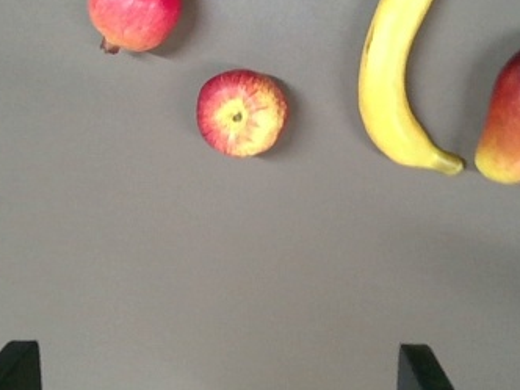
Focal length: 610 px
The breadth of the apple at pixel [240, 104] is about 7 cm.
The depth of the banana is 48 cm.
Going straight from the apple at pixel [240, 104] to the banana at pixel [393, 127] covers 12 cm.
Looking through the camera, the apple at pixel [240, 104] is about 49 cm away.
